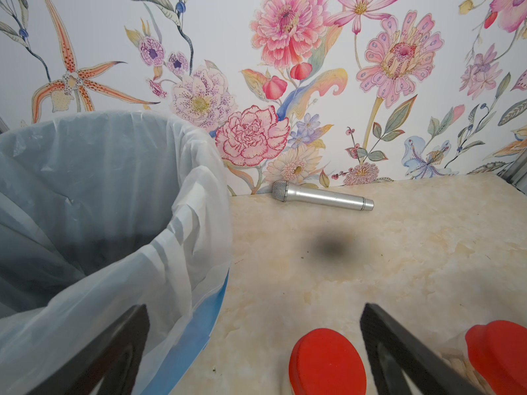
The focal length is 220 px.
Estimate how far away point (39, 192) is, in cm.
25.2
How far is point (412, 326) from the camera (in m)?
0.353
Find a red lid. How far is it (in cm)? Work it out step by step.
Location: (326, 362)
Edge pixels: (290, 361), (362, 361)
Size in pixels = 362 − 290 = 72 px
Real size ≈ 6.8 cm
Distance = focal length × real size ÷ size in pixels = 220 × 6.8 ÷ 72 = 20.8 cm
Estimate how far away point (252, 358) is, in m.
0.323
